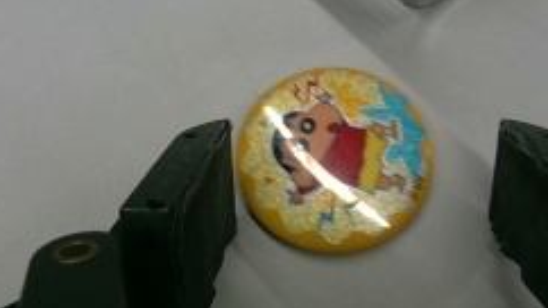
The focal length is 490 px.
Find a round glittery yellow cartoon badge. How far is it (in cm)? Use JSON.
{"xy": [334, 161], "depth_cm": 10.7}
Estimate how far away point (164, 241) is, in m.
0.06
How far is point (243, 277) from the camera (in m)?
0.10
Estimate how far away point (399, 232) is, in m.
0.11
